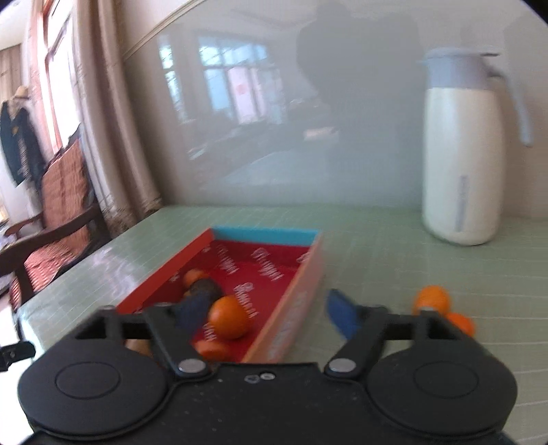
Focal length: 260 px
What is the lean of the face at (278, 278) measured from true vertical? 88°
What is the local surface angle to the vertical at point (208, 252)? 5°
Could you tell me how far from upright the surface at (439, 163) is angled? 3°
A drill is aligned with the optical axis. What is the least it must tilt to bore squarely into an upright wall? 25°
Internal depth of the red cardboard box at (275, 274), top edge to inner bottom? 0.054m
